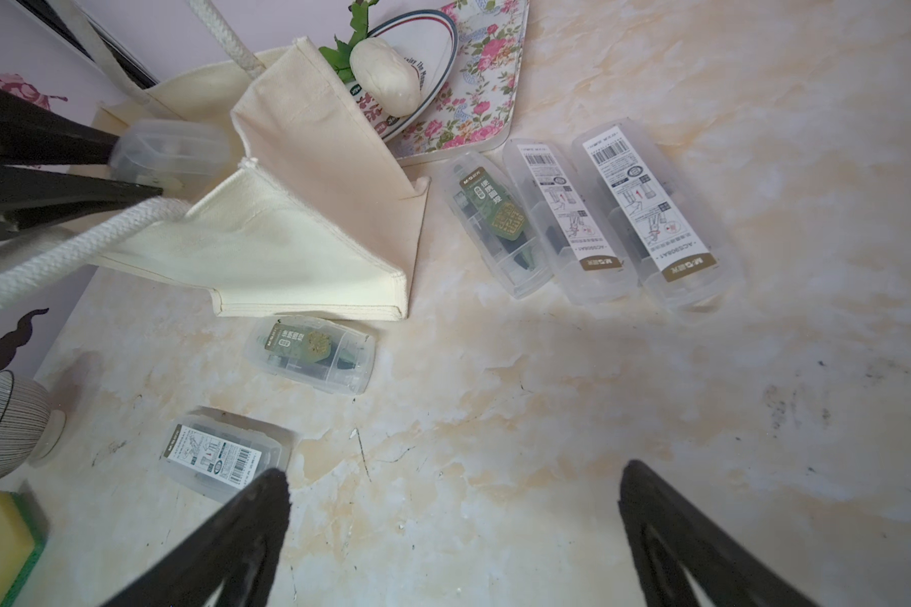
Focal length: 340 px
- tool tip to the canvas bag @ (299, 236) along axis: 0.137 meters.
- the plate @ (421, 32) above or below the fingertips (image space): Above.
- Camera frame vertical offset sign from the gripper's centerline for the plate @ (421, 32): Up.
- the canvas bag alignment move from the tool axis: Left: 0.096 meters; up: 0.023 meters.
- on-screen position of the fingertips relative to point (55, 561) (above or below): Above.
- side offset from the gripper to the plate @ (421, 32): Left: 0.041 meters.
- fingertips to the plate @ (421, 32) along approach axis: 0.398 meters.
